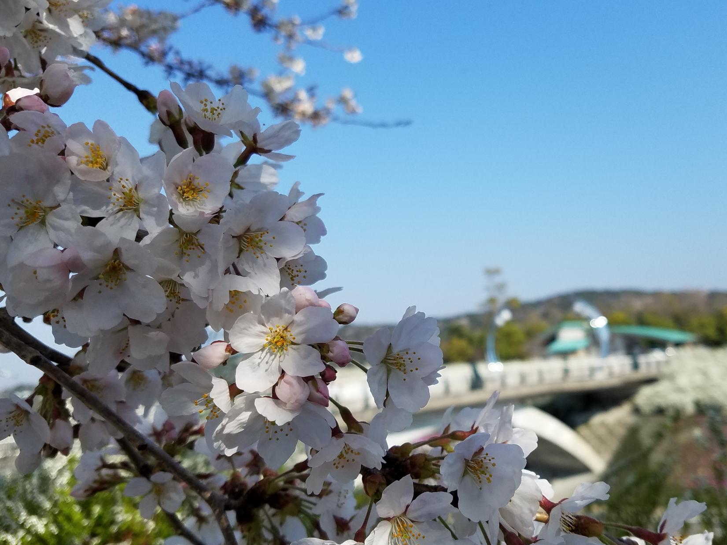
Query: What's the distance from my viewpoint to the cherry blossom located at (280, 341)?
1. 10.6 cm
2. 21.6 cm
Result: 2. 21.6 cm
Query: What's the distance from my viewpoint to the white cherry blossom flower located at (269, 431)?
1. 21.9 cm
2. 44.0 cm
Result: 1. 21.9 cm
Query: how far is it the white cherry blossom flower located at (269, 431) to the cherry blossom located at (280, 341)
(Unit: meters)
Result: 0.028 m
